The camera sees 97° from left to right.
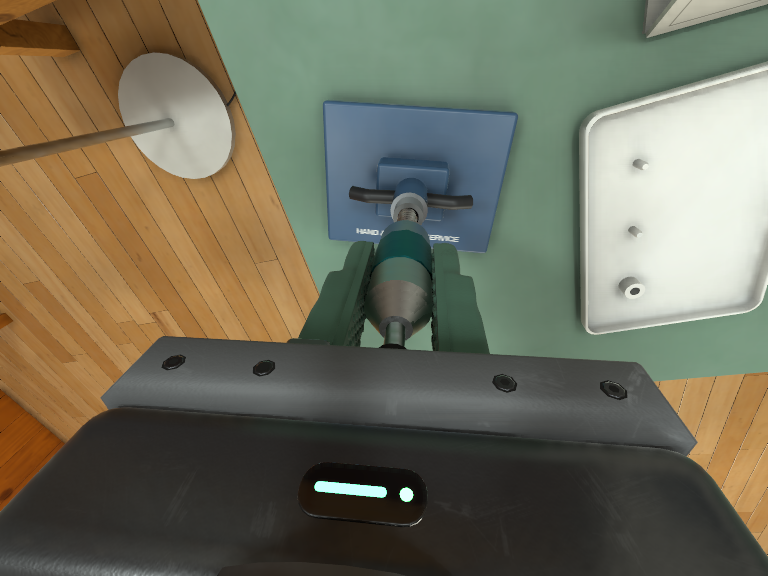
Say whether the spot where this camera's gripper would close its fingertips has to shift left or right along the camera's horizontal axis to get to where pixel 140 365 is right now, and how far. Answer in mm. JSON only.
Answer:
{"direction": "left", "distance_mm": 63}

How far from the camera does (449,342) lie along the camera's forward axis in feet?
0.33

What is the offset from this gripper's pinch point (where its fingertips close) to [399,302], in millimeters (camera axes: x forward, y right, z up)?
(-44, -4, -18)

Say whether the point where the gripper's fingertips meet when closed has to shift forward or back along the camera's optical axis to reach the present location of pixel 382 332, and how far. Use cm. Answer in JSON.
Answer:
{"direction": "back", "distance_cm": 4.2}

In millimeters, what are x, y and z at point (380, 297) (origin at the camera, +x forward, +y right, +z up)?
(122, -1, -3)

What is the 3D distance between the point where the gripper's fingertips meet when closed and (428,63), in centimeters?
16.5

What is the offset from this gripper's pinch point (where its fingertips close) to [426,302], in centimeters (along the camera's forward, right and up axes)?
(-3.9, 0.6, -1.8)

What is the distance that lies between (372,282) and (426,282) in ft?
0.07

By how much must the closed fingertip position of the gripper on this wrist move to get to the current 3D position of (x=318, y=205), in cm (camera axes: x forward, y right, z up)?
(14.2, -6.7, 6.1)

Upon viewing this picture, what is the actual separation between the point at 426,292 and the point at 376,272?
0.02 m

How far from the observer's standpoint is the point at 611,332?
0.33 meters

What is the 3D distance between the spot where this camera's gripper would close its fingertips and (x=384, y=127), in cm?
13.7

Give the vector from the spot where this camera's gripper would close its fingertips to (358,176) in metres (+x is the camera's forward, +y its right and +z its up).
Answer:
(0.109, -0.029, 0.075)

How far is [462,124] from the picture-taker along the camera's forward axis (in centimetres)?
24.5

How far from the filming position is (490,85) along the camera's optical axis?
9.60 inches

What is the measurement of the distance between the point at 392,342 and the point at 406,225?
0.245 feet

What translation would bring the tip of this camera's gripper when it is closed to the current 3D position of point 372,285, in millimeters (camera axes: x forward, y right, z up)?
(-34, -13, -12)

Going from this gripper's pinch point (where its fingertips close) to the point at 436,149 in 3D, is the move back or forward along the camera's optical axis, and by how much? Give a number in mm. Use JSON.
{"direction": "forward", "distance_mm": 92}

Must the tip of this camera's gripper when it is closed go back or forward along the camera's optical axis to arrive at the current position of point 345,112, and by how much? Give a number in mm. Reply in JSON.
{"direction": "forward", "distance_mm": 85}

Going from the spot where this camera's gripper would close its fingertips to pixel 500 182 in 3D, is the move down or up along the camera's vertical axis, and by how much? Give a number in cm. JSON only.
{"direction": "up", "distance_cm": 6.8}
